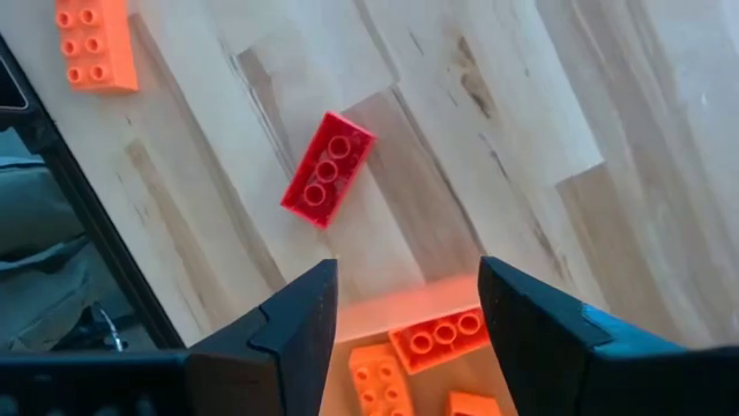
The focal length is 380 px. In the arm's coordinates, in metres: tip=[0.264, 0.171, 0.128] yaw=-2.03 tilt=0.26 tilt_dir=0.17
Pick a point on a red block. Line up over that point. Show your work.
Red block: at (329, 170)
Going straight down, the gripper lands at: (424, 207)
Error right in the picture: about -0.058 m
Error up in the picture: about 0.024 m
Picture right, in the arm's axes = (cos(yaw), sin(yaw)) = (cos(-2.03), sin(-2.03)) = (-0.443, -0.896)
Picture up, in the arm's axes = (-sin(yaw), cos(yaw)) = (0.896, -0.443)
Move = error right * picture right + error up * picture up = -0.058 * (-0.443, -0.896) + 0.024 * (0.896, -0.443) = (0.047, 0.041) m
Target = tip + move = (0.264, 0.171) + (0.047, 0.041) = (0.311, 0.212) m
Length of the move = sqrt(0.047^2 + 0.041^2) = 0.062 m
Lined up before the move (within 0.02 m)? 0.062 >= 0.02, so no
